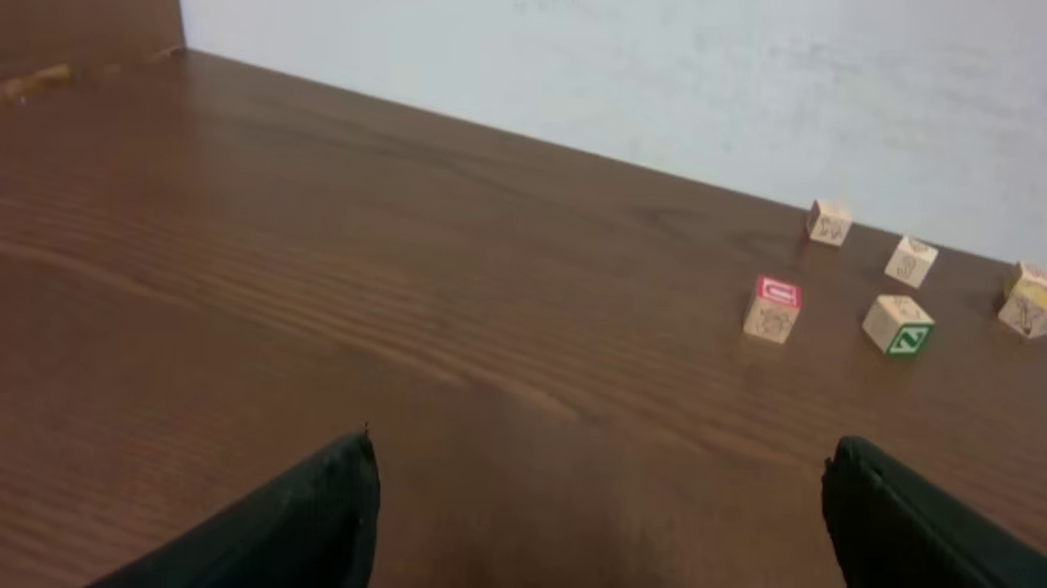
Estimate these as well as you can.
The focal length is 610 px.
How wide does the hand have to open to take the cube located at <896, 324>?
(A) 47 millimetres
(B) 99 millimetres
(A) 47 millimetres
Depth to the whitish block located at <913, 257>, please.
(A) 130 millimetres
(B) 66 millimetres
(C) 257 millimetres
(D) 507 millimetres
(D) 507 millimetres
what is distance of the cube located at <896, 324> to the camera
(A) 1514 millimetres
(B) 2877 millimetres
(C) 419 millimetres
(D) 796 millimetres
(C) 419 millimetres
